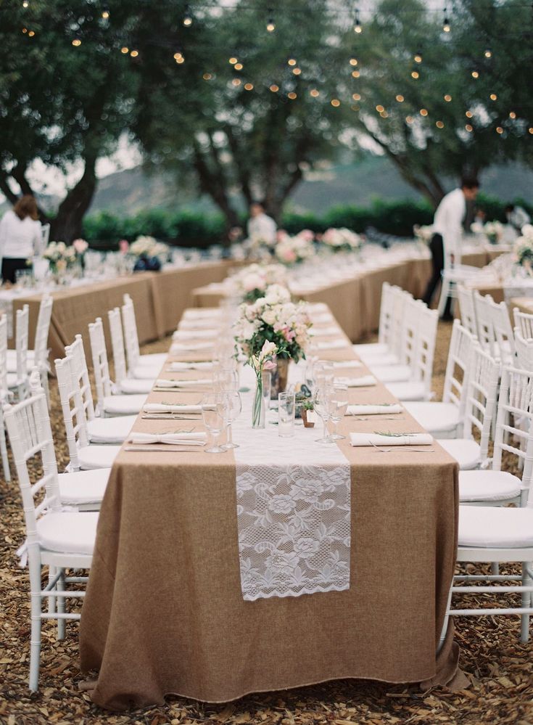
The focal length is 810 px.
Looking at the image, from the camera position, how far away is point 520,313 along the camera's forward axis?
4859mm

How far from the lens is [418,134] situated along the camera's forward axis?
17.5m

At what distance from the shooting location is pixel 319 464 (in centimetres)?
257

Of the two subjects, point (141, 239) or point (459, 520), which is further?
point (141, 239)

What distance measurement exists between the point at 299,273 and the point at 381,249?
4.63 metres

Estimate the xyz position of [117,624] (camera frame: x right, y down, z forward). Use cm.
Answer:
(-46, 81, 252)

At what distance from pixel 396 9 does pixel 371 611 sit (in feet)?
50.1

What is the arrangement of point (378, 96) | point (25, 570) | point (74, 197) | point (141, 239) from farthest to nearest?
point (378, 96) → point (74, 197) → point (141, 239) → point (25, 570)

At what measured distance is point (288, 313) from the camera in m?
3.41

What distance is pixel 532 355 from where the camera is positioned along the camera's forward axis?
354cm

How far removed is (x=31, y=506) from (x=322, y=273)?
292 inches

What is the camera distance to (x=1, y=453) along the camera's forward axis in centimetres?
531

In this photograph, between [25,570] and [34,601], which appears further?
[25,570]

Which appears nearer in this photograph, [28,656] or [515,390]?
[28,656]

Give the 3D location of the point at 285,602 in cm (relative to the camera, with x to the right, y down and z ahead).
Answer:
(6, 77, 259)

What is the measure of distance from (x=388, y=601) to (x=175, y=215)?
1772 centimetres

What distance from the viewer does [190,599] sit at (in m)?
2.58

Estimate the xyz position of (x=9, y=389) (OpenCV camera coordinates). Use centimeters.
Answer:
(-165, 17, 521)

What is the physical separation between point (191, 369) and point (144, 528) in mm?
1817

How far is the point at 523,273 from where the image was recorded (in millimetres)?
7539

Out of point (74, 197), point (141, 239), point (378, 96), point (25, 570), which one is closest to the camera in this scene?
point (25, 570)

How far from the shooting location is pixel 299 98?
1557cm

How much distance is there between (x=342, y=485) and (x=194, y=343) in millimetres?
2645
